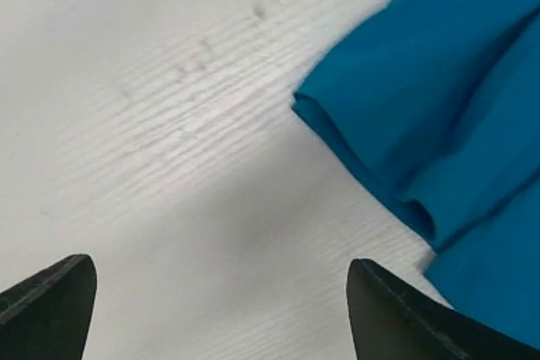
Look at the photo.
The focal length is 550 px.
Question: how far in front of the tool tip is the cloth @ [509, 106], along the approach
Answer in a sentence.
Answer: The along-axis distance from the fingertips to the cloth @ [509, 106] works out to 119 mm.

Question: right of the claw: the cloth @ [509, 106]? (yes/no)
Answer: Yes

